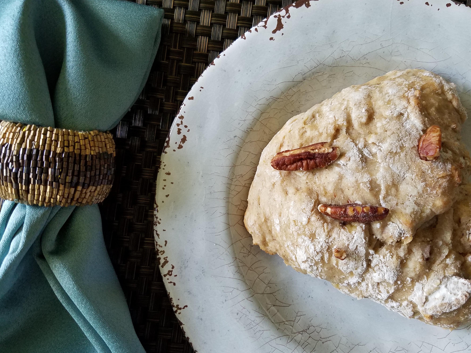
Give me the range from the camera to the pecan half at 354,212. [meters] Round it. Maybe 0.19 m.
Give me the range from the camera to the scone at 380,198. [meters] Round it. Maybe 0.19 m.
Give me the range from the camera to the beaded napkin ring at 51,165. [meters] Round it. Maybe 0.21 m.
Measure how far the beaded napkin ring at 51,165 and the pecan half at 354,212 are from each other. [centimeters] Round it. Roughly 14 cm.
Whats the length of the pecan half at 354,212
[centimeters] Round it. Around 3 cm long.
